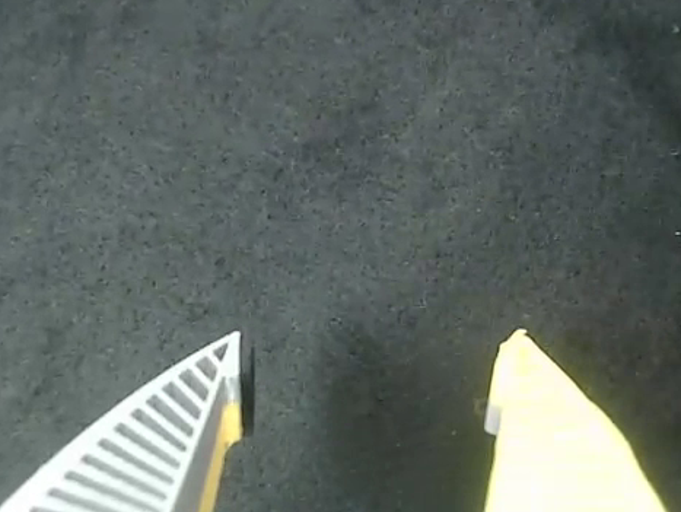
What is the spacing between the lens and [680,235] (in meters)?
0.164

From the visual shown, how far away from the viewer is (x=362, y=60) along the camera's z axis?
0.529ft

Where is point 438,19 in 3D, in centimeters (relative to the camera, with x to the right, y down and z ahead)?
(2.3, -5.6, 16.1)

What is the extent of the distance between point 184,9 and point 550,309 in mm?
114

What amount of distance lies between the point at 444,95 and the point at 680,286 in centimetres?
7.1

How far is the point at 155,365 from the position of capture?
0.529ft

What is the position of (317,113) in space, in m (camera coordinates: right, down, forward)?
(-0.006, -0.035, 0.161)

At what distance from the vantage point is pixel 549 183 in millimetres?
163

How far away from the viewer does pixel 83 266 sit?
0.161 metres

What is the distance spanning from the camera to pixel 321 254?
16.2cm

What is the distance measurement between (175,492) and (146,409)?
0.021 metres

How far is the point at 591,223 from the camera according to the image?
0.535ft

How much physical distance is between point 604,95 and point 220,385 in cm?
11.3

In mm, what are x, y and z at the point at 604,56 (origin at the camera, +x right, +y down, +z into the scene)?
(62, -47, 162)

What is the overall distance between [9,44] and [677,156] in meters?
0.163

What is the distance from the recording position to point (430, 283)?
0.162 metres

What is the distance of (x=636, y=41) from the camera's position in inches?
6.40

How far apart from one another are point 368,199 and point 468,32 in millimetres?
46
